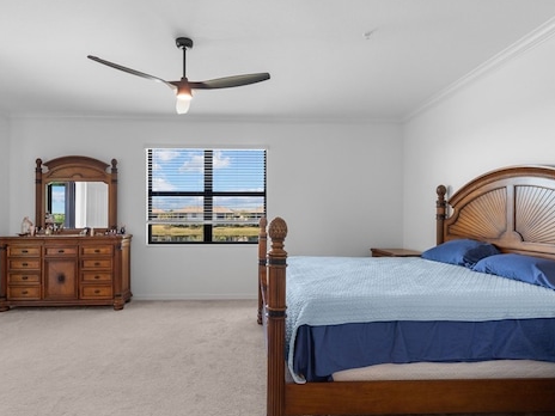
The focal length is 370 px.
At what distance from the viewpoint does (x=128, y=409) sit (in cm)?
223

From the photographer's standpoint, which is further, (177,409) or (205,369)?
(205,369)

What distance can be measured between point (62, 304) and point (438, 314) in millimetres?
4258

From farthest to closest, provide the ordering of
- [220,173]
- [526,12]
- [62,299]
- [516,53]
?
[220,173], [62,299], [516,53], [526,12]

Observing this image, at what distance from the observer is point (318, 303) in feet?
6.38

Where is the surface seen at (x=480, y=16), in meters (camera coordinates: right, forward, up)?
(1.37, 2.61, 1.30)

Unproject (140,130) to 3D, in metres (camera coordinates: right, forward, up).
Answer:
(-1.88, 5.08, 1.05)

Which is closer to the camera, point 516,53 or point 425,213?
point 516,53

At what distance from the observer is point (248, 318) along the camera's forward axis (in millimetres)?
4140

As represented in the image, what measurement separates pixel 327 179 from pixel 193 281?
92.2 inches

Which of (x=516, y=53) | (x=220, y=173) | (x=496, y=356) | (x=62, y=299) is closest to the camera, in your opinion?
(x=496, y=356)

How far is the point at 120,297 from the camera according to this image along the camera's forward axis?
14.8 feet

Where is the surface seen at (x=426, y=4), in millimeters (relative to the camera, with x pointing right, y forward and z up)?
(948, 2449, 1300)

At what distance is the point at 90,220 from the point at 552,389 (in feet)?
16.6

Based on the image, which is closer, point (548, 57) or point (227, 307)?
point (548, 57)

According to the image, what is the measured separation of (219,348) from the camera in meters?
3.23

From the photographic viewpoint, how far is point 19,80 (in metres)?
3.72

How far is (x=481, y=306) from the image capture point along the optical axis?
203 cm

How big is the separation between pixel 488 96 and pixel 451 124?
62 cm

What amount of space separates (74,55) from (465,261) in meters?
3.75

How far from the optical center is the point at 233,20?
8.54 feet

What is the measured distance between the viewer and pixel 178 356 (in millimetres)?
3038

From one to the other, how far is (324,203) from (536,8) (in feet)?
10.4
